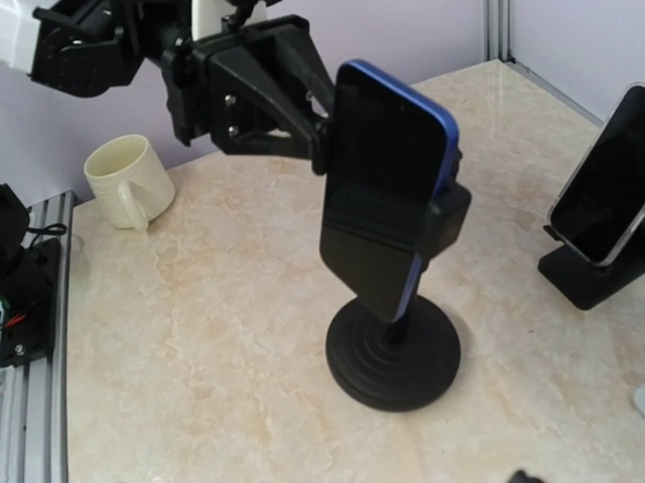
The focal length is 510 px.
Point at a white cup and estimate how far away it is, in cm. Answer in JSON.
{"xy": [128, 180], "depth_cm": 59.7}
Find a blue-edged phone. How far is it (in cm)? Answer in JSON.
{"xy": [395, 140], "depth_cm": 22.8}
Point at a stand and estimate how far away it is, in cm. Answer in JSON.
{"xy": [586, 284], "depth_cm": 44.5}
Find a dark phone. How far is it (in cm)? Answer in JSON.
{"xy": [597, 213], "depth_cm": 40.5}
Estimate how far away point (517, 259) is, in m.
0.49
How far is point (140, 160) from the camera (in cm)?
60.5
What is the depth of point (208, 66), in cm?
28.1
